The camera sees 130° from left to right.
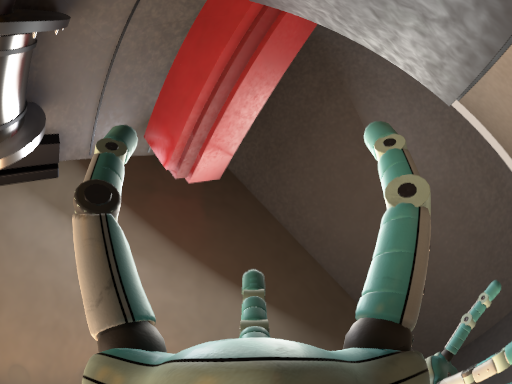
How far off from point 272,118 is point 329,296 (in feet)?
9.869

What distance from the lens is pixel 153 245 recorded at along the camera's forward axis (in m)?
2.190

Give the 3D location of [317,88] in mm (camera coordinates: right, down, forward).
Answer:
(954, -1605, 3166)

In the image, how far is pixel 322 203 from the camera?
339.8 cm

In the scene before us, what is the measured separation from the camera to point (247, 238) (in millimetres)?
3117

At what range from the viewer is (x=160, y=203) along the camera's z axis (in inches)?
106.56

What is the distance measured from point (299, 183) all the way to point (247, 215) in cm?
97.4

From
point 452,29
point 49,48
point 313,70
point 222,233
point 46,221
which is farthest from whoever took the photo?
point 313,70

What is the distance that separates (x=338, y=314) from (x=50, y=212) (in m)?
3.842

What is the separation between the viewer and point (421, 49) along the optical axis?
0.467 meters

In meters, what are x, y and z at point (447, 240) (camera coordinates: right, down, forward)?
(2.696, 0.683, 2.325)

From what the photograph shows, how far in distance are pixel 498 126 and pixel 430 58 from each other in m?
2.262

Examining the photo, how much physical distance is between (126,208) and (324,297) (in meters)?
2.913

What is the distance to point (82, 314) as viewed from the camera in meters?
1.238

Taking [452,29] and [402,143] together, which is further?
[452,29]

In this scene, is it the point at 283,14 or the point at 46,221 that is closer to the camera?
the point at 283,14

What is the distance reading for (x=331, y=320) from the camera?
2642 millimetres

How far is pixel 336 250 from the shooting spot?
131.82 inches

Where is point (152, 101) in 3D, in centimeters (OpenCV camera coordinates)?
(-101.1, -88.4, 192.8)

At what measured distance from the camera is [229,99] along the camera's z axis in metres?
1.683

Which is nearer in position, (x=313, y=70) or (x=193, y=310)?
(x=193, y=310)

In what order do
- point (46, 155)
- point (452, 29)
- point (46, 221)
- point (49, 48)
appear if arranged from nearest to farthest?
point (452, 29)
point (49, 48)
point (46, 155)
point (46, 221)

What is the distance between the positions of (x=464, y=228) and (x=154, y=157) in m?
4.794
